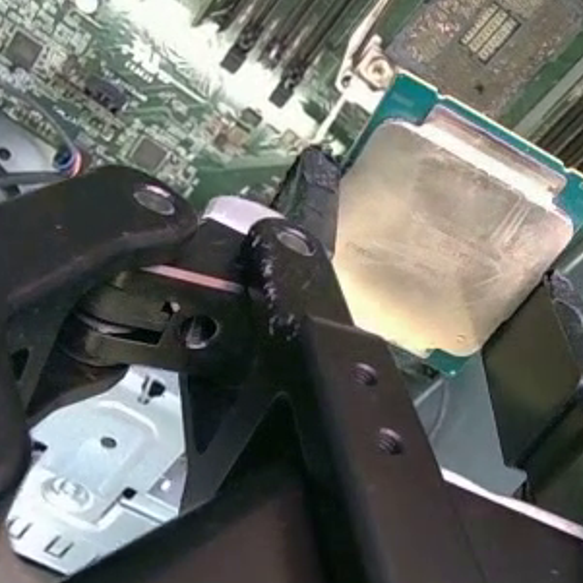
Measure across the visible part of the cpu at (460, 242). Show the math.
Actual size ≈ 4.2 cm
Opposite edges: (343, 173), (533, 286)
Apparent size = √((533 - 343)² + (286 - 173)²) = 221 px
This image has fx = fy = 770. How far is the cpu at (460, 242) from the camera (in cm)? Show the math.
Depth = focal length × actual size / apparent size = 770 × 4.2 / 221 = 14.6 cm
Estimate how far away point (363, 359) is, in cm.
8.9
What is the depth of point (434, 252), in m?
0.14
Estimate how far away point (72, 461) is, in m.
0.29
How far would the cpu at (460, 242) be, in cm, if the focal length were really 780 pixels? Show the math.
Depth = focal length × actual size / apparent size = 780 × 4.2 / 221 = 14.8 cm
